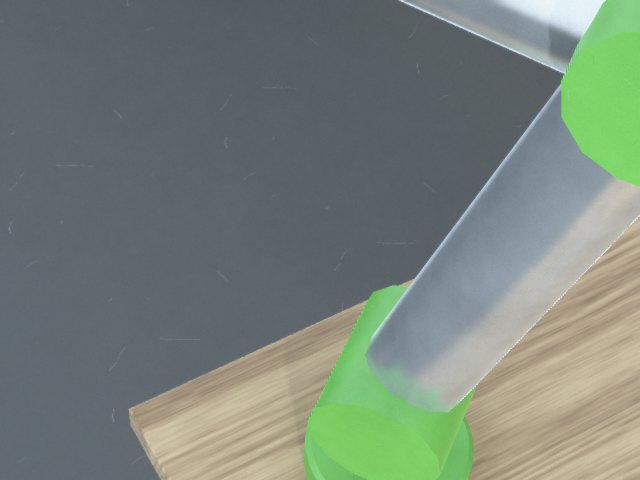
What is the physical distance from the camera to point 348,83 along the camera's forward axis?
2.394m

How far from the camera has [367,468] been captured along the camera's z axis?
3.022ft

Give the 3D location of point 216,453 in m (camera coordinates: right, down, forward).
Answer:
(-0.079, 0.164, 1.012)

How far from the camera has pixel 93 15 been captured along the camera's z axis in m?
2.466

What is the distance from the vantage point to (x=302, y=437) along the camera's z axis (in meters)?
1.025

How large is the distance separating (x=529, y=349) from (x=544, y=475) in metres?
0.115

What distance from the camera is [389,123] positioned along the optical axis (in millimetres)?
2340

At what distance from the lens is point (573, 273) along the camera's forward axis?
0.718 meters

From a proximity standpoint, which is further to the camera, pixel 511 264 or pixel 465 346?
pixel 465 346

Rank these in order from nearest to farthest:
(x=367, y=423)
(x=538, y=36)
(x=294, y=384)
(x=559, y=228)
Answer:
(x=538, y=36), (x=559, y=228), (x=367, y=423), (x=294, y=384)

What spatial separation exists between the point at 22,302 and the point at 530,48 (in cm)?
157.0

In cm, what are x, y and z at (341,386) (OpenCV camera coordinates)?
(1.4, 9.8, 88.2)

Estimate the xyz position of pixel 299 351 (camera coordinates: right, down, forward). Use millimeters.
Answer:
(-17, 91, 1072)

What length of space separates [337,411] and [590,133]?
0.343m

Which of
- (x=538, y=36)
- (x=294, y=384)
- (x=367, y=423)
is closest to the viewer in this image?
(x=538, y=36)

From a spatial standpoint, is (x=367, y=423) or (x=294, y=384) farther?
(x=294, y=384)

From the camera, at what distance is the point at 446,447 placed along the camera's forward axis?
887mm

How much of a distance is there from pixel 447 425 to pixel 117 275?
129.7 cm

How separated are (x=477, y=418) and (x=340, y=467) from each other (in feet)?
0.437

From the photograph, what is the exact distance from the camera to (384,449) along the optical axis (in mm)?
891

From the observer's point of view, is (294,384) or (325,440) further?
(294,384)

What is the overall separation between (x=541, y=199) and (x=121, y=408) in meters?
1.383

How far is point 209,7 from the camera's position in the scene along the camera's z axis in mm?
2495
